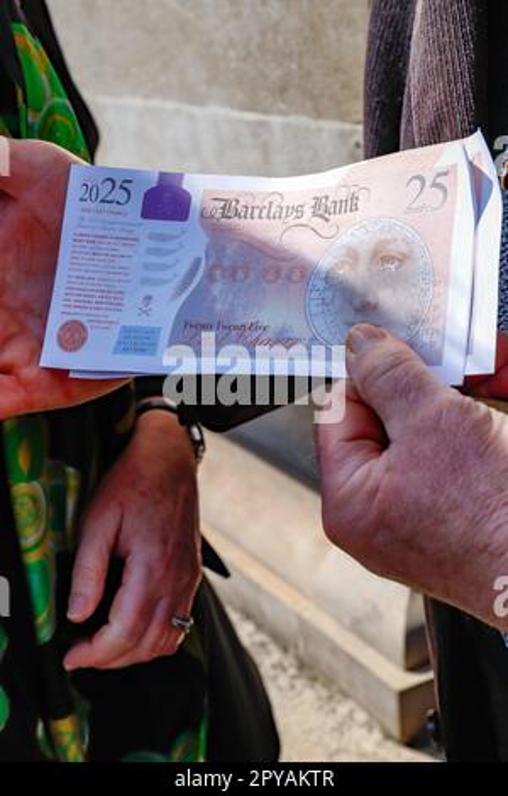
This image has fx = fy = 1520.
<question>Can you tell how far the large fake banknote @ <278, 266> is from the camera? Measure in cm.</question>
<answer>Around 61.5cm.</answer>
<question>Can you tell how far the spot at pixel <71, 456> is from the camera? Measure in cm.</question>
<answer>Around 69.2cm.</answer>
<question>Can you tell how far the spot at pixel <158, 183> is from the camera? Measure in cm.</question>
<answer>Around 63.3cm.</answer>
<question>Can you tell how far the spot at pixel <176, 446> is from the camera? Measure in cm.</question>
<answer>Around 72.9cm.</answer>
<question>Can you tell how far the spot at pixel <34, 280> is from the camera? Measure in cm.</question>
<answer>Around 64.1cm.</answer>
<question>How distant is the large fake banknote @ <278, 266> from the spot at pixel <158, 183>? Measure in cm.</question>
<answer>I get 6.4cm.</answer>
